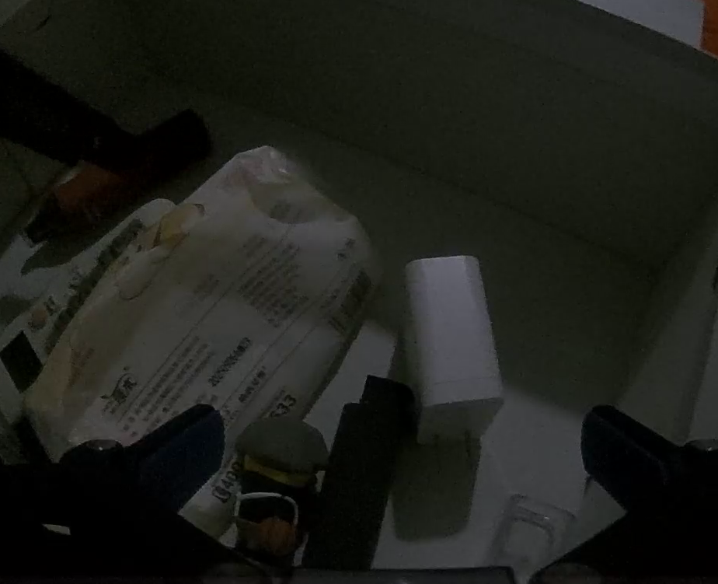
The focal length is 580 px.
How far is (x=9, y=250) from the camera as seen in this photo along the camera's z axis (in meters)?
0.30

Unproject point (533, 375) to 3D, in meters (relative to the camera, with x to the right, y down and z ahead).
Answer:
(0.079, 0.038, 0.253)

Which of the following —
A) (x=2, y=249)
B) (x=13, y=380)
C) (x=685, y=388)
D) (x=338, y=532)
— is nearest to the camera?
(x=685, y=388)

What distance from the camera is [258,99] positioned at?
33.0cm

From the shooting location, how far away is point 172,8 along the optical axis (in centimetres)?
29.8

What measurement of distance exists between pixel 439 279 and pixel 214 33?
0.656 feet

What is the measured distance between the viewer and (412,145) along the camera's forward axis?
299mm

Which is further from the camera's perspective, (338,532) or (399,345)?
(399,345)

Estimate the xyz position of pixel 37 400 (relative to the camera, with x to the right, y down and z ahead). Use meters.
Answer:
(-0.137, 0.046, 0.217)

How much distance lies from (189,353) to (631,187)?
0.21 meters

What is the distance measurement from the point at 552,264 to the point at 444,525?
139 mm

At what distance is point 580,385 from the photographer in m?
0.25

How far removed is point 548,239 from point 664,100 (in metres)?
0.10

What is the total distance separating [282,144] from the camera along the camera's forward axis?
1.064ft

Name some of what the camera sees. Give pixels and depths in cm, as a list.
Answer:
- white block (454, 341): 20.7 cm
- small figurine (275, 485): 21.5 cm
- flat black bar (357, 481): 21.4 cm
- cream tissue pack (205, 302): 22.9 cm

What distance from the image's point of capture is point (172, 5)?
0.30 meters

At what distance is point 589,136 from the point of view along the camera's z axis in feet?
0.77

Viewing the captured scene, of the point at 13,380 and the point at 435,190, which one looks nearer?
the point at 13,380
